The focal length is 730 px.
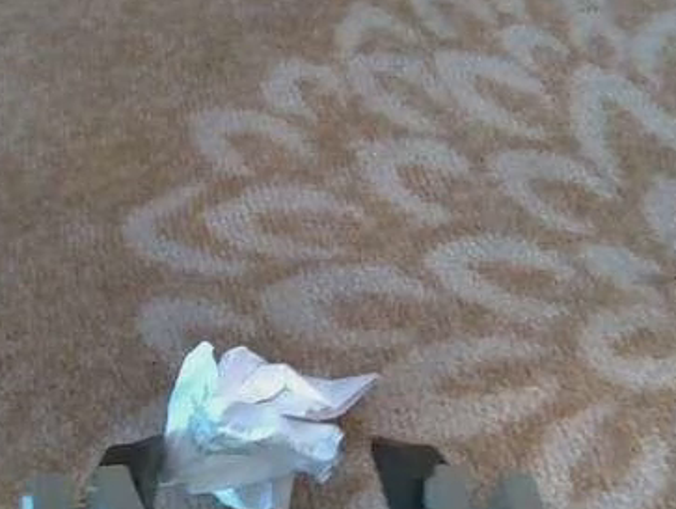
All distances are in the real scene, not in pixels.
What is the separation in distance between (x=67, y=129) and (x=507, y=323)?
0.665 ft

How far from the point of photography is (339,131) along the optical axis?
321 millimetres

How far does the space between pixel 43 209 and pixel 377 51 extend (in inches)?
6.66

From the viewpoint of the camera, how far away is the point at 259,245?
284mm

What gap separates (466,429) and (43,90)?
240mm

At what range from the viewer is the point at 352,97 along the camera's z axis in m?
0.333

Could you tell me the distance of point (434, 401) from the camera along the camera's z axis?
247 millimetres

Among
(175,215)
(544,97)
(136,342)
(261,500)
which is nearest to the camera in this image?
(261,500)

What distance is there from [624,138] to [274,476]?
208mm

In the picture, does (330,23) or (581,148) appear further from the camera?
(330,23)

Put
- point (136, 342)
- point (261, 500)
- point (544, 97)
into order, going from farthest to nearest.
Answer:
point (544, 97)
point (136, 342)
point (261, 500)

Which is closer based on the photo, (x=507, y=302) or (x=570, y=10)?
(x=507, y=302)

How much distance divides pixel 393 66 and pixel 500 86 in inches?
1.88

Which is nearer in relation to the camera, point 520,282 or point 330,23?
point 520,282

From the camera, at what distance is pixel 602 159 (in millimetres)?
314

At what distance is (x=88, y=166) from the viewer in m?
0.305

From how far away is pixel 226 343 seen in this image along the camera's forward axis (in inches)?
10.16

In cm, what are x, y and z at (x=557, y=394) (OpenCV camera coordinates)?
(7.2, 4.6, 25.1)

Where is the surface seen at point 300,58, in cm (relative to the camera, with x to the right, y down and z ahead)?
(-1.8, -9.1, 34.8)

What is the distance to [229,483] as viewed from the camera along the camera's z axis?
204 mm

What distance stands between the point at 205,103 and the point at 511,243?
146mm

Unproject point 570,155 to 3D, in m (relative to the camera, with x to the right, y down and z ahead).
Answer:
(0.093, -0.040, 0.315)

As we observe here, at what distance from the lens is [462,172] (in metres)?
0.308
